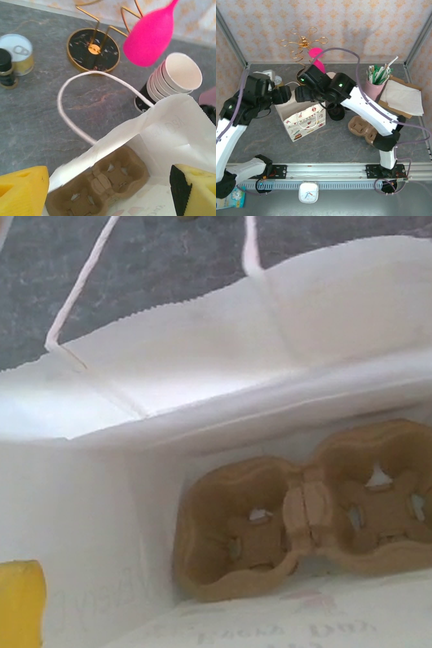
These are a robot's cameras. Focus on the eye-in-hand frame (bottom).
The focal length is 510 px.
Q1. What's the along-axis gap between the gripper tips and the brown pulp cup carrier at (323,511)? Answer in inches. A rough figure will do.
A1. About 8 in.

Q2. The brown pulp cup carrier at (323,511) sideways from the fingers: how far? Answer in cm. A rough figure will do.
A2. For the brown pulp cup carrier at (323,511): 5 cm to the right.

